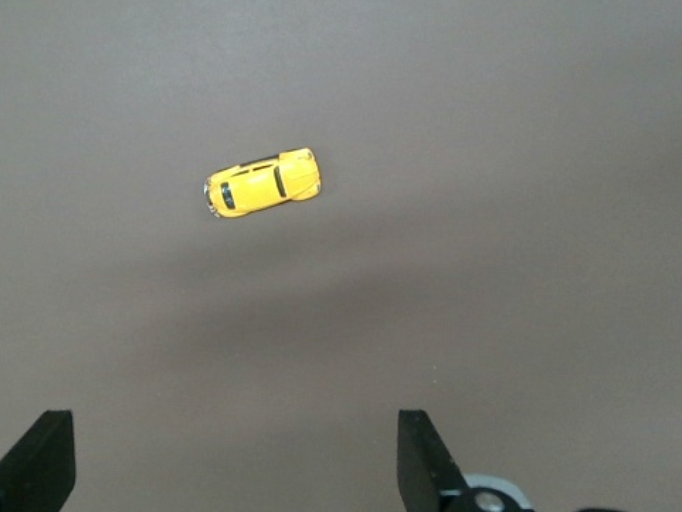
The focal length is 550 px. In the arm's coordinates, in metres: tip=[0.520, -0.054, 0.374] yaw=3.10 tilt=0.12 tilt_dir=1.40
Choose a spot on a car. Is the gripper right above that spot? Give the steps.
Car: pixel (241, 190)
Going straight down, the gripper lands at: (266, 199)
Gap right in the image ≈ -0.022 m
Gap up in the image ≈ 0.009 m
Image right, in the arm's axes = (cos(yaw), sin(yaw)) = (cos(3.10), sin(3.10)) = (-0.999, 0.042)
Image up, in the arm's axes = (-sin(yaw), cos(yaw)) = (-0.042, -0.999)
Move = gap right · image right + gap up · image up = -0.022 · (-0.999, 0.042) + 0.009 · (-0.042, -0.999) = (0.022, -0.010) m
Target = tip + move = (0.520, -0.054) + (0.022, -0.010) = (0.542, -0.064) m
Distance to move = √(0.022² + (-0.010)²) = 0.024 m
Lined up (within 0.02 m)? 0.024 ≥ 0.02, so no
